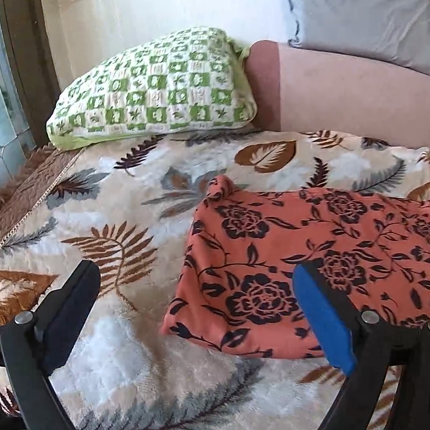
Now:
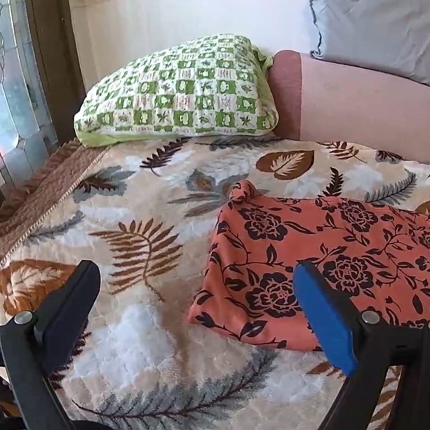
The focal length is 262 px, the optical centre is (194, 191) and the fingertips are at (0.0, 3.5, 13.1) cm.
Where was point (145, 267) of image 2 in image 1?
[117, 274]
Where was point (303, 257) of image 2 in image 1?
[287, 255]
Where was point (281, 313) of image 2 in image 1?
[265, 318]
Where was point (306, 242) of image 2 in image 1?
[291, 238]
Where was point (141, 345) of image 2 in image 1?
[116, 359]
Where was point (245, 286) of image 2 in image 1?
[224, 291]
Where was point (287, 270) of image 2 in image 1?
[271, 271]
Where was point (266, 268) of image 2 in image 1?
[247, 269]
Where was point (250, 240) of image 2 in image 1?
[229, 240]
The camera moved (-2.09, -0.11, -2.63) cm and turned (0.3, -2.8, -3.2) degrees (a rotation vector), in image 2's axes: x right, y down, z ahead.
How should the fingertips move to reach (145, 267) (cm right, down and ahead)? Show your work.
In image 1: (117, 274)
Lens distortion: too large to triangulate
Depth by eye ≈ 33.8 cm
Right of the camera ≈ -6.6 cm
Down from the camera ≈ 10.2 cm
Offset = (right, down, depth) - fingertips = (-6.6, 10.2, 33.8) - (0.0, 3.5, 13.1) = (-6.6, 6.7, 20.7) cm
Would the fingertips close on that exact spot? no
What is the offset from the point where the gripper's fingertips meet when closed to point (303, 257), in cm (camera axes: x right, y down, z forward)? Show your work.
In image 1: (287, 255)
Lens distortion: too large to triangulate
Depth by eye ≈ 32.4 cm
Right of the camera ≈ 14.7 cm
Down from the camera ≈ 8.9 cm
Offset = (right, down, depth) - fingertips = (14.7, 8.9, 32.4) - (0.0, 3.5, 13.1) = (14.7, 5.4, 19.3) cm
Would the fingertips close on that exact spot? no
